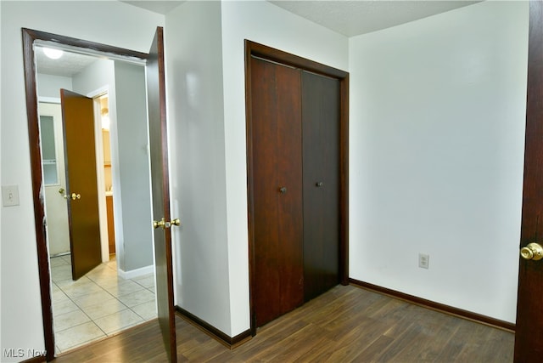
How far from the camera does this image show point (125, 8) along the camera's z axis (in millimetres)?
2361

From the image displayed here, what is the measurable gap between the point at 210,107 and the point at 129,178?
1763mm

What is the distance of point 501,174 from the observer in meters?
2.34

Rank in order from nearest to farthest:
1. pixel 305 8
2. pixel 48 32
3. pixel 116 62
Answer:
pixel 48 32 < pixel 305 8 < pixel 116 62

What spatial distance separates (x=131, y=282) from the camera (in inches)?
136

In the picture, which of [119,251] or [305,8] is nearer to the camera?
[305,8]

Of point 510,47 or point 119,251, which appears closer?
point 510,47

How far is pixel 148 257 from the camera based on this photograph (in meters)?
3.69

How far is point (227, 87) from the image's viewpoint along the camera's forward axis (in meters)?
2.15

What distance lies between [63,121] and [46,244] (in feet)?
6.04

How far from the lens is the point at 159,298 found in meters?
2.46

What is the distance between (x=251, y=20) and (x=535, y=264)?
2039mm

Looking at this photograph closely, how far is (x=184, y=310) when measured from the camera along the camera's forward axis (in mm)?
2703

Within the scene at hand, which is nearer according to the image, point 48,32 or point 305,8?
point 48,32

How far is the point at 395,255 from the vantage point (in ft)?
9.64

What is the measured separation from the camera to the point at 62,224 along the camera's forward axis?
4520 millimetres

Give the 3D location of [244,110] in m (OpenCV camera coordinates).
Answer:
(-0.18, -0.47, 2.27)

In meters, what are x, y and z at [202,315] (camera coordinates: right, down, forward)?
(-0.51, 0.99, 2.51)

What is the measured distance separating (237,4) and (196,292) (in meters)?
2.04

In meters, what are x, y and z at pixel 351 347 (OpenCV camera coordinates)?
(0.53, 1.09, 2.22)

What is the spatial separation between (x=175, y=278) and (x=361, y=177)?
1852mm

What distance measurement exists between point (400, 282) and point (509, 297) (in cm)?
78

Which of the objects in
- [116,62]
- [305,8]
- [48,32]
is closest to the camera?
[48,32]
